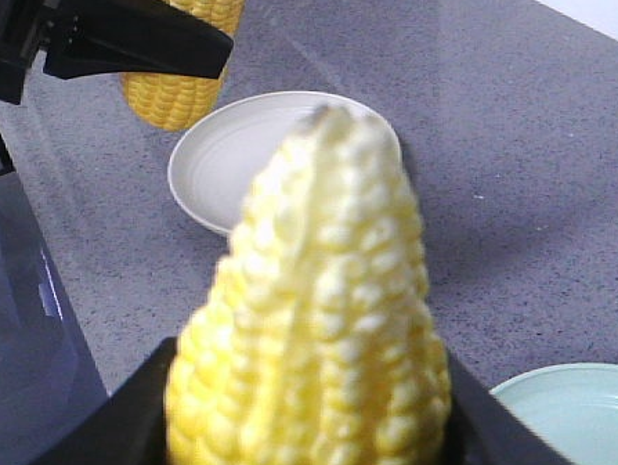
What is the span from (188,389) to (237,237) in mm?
20

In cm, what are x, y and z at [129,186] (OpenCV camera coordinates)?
(-16.4, -4.3, 62.6)

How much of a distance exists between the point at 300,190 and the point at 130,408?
0.125ft

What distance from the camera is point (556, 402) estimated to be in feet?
1.359

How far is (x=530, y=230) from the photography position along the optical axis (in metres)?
0.544

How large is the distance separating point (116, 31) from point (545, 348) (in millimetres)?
339

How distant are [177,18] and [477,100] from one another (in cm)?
46.4

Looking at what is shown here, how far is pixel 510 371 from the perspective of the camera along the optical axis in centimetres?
44.5

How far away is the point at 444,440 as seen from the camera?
0.093 m

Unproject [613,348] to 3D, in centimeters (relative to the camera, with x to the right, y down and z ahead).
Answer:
(20.1, 7.6, 45.6)

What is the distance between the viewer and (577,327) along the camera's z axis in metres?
0.470

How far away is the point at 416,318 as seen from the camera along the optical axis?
8.4 centimetres

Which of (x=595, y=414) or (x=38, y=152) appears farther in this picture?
(x=38, y=152)

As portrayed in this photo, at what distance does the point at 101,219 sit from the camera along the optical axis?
59.6cm

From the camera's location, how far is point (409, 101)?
690 mm

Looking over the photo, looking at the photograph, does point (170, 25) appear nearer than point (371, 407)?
No

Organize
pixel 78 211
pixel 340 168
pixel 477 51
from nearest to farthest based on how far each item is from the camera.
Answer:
1. pixel 340 168
2. pixel 78 211
3. pixel 477 51

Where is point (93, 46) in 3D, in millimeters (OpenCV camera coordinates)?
(-86, -75, 273)

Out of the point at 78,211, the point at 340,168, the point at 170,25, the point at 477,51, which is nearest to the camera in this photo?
the point at 340,168

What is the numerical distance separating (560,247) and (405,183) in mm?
477

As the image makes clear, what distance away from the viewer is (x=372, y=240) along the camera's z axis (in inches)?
3.06

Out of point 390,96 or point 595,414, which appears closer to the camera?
point 595,414

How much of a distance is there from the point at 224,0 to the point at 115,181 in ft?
1.239
